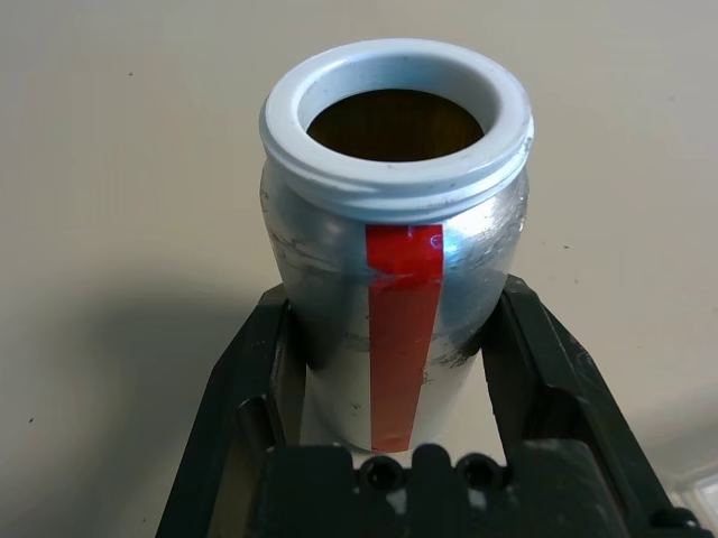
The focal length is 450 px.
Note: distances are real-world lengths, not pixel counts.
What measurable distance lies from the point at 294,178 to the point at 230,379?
4.0cm

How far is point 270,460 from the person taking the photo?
63mm

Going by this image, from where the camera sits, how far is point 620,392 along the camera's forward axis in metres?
0.17

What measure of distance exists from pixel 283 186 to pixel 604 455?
0.07 m

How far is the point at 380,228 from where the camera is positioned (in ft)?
0.23

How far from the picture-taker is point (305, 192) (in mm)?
69

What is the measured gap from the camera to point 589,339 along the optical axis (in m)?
0.18

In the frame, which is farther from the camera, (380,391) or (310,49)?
(310,49)

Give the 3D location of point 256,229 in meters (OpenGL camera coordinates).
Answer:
(-0.044, 0.018, -0.189)

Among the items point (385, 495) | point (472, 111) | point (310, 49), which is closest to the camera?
point (385, 495)

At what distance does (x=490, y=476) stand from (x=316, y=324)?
0.143 feet

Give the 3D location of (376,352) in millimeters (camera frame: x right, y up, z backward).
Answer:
(3, -16, -89)

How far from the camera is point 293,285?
87 mm

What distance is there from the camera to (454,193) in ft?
0.22

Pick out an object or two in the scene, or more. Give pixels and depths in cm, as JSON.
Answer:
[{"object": "bottle", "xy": [393, 304], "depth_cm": 7.7}]

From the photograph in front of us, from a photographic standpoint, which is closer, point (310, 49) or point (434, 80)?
point (434, 80)

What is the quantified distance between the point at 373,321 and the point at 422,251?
1.8 cm

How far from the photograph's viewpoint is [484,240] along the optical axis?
0.07 metres
